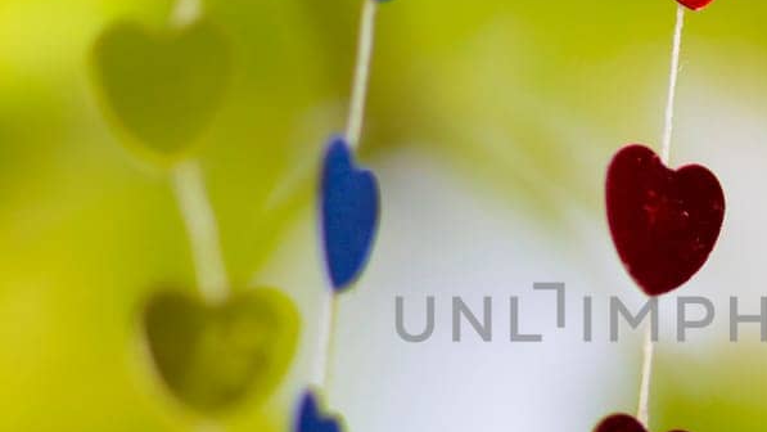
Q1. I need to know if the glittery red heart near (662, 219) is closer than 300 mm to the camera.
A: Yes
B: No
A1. B

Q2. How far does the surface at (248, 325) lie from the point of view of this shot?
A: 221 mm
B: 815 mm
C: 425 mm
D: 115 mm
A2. C

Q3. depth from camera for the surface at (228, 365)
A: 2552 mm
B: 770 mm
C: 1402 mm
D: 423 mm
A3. D

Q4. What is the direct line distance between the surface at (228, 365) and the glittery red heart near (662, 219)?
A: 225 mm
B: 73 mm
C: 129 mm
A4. B

